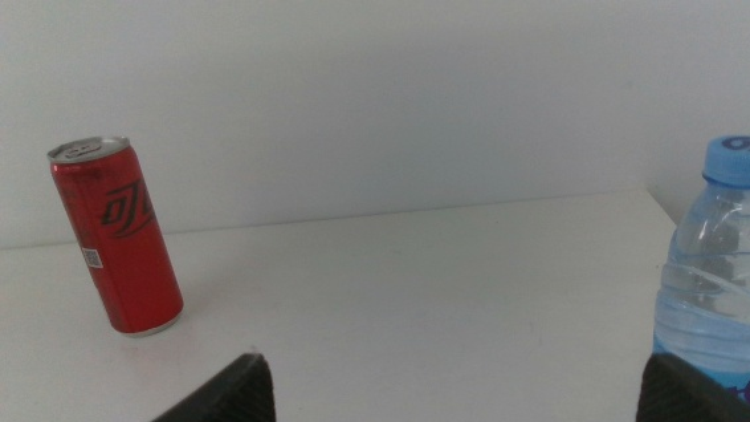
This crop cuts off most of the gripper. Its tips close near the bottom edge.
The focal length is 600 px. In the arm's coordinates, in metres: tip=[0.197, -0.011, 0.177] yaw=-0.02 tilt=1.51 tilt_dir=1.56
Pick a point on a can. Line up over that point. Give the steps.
Can: pixel (118, 238)
Spot straight below the gripper: below the picture
Offset right in the picture ≈ -0.236 m
Offset up in the picture ≈ 0.301 m
Picture right, in the arm's axes = (cos(yaw), sin(yaw)) = (cos(-0.02), sin(-0.02)) = (1.000, -0.020)
Picture up, in the arm's axes = (-sin(yaw), cos(yaw)) = (0.020, 1.000)
Move = offset right · picture right + offset up · picture up = -0.236 · (1.000, -0.020) + 0.301 · (0.020, 1.000) = (-0.230, 0.306) m
Goal = tip + move = (0.197, -0.011) + (-0.230, 0.306) = (-0.033, 0.295) m
Distance to move = √((-0.230)² + 0.306²) = 0.383 m
Lined up before the move (within 0.02 m)? 0.383 ≥ 0.02, so no
